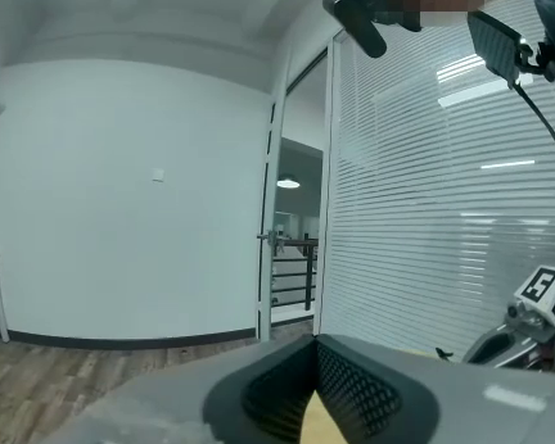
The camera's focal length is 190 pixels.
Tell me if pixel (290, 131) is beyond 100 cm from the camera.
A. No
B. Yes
B.
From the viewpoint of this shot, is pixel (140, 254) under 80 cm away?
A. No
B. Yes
A.
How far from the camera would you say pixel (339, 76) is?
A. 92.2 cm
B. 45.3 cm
A.
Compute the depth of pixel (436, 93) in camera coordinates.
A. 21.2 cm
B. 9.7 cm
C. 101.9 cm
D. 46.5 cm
D.
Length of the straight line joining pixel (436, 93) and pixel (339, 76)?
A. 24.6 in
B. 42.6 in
A.
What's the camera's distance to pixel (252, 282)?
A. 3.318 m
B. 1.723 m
B.
